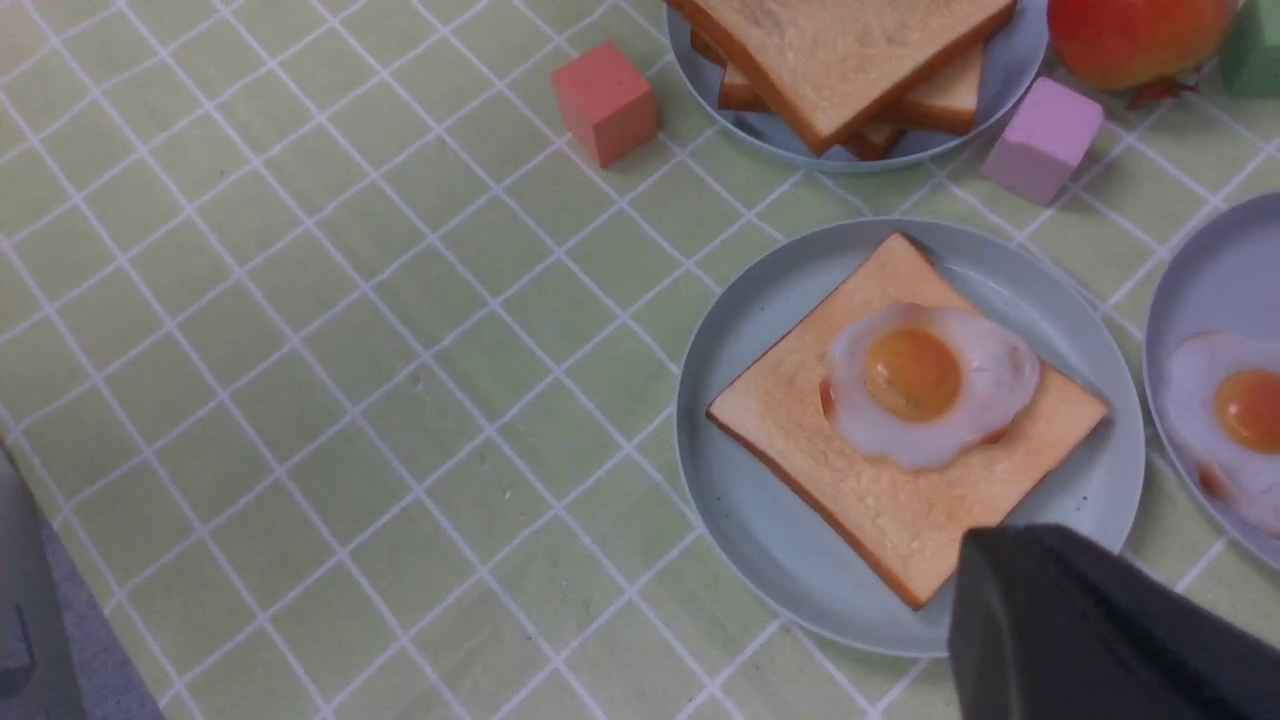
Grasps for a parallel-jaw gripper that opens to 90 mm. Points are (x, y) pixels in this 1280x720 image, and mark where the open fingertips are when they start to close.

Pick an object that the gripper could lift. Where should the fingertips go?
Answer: [[547, 147], [666, 91]]

